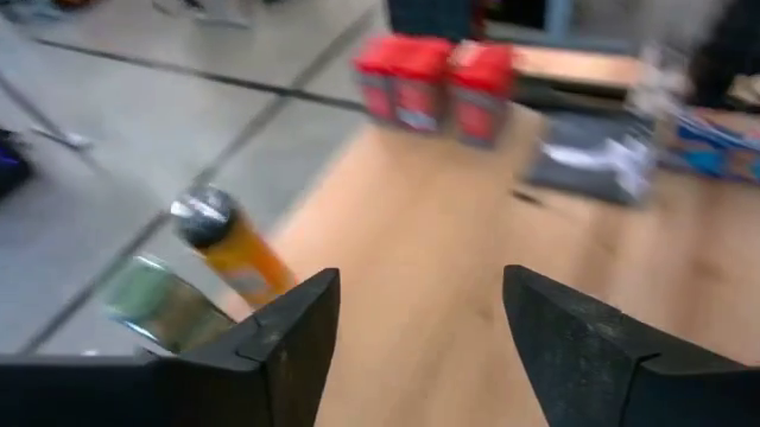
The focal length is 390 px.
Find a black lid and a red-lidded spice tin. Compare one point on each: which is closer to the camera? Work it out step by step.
Black lid: at (204, 212), depth ≈ 26.5 cm
Red-lidded spice tin: at (481, 61), depth ≈ 36.3 cm
Compare the depths: 26.5 < 36.3
Answer: black lid
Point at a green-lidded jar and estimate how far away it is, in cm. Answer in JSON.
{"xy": [157, 304], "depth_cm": 24.1}
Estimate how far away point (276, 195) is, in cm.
181.5
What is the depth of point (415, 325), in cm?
29.8
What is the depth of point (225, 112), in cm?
236.7
